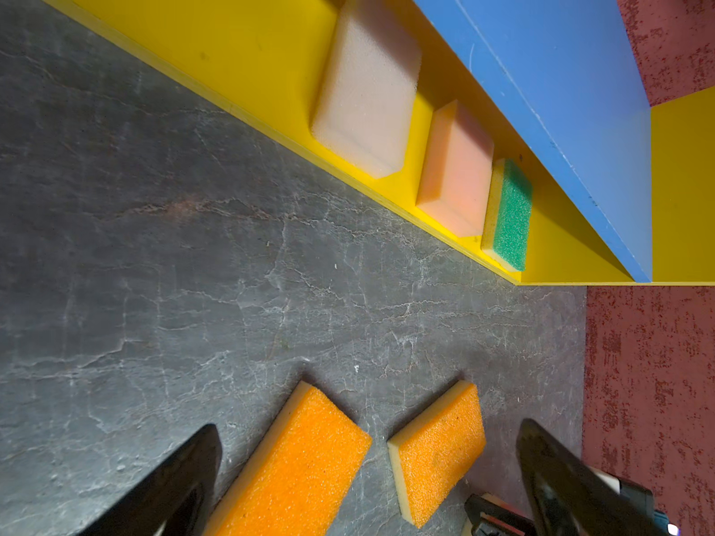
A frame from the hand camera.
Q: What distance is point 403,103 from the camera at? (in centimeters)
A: That's 23.5 cm.
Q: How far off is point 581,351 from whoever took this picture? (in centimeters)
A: That's 57.6 cm.
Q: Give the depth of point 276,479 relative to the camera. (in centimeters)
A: Around 18.5 cm.
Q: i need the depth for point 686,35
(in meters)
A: 0.370 m, roughly.
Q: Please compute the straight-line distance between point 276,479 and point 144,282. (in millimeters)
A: roughly 131 mm
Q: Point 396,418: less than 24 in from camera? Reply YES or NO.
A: YES
